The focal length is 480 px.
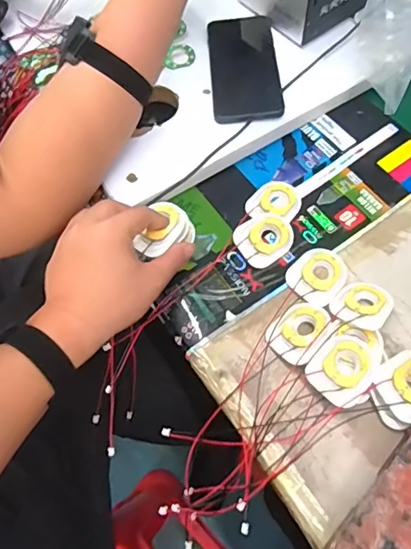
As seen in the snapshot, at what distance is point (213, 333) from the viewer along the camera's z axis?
0.46 metres

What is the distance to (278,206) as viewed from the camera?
0.51 metres

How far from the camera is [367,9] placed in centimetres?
45.6

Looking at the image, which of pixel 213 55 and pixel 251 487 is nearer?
pixel 251 487

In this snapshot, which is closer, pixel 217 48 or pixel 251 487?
pixel 251 487

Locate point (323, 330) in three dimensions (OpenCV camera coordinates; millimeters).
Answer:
(105, 48, 435)

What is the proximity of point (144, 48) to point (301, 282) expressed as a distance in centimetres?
27.1

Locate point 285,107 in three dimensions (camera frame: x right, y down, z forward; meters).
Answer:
(0.089, -0.186, 0.522)

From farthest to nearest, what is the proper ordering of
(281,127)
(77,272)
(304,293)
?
(281,127) → (304,293) → (77,272)

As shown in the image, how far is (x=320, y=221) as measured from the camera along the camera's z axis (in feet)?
1.66

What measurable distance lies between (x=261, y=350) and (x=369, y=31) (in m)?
0.33

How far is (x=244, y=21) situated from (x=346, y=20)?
125mm

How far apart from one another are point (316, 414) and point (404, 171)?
280 mm

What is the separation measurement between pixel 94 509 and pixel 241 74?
486mm

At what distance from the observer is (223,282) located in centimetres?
47.8

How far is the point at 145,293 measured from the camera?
16.27 inches

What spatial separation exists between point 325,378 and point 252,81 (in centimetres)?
34.0

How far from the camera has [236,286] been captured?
47.6cm

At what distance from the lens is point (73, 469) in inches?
19.56

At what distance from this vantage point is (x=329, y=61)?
21.94 inches

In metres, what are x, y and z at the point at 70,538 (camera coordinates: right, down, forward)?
(-0.122, 0.236, 0.461)

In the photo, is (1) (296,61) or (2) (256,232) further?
(1) (296,61)

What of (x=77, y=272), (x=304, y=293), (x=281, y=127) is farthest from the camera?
(x=281, y=127)
